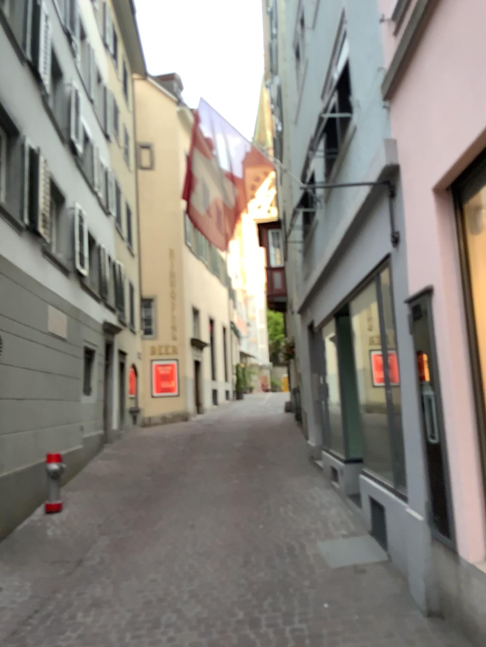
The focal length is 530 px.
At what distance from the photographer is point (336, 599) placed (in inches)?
147

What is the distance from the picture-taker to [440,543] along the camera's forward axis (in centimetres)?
319

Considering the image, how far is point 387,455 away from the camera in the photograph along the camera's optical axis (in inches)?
177

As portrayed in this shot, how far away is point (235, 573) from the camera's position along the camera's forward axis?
4422mm

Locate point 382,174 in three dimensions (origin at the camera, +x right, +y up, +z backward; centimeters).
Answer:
(108, 116, -416)

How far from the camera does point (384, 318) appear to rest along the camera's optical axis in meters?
4.22

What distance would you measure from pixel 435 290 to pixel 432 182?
2.07 ft

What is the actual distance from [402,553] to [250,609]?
3.82 feet

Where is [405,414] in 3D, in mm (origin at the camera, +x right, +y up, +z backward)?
(1141, -659, -3764)

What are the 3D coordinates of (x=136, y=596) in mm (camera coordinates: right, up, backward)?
(-851, -2182, -4211)

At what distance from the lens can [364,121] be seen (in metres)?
4.51

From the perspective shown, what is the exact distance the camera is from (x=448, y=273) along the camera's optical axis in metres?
3.07

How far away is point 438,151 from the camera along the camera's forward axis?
3.02 meters

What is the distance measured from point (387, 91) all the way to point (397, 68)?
25 centimetres

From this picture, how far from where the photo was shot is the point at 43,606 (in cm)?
417
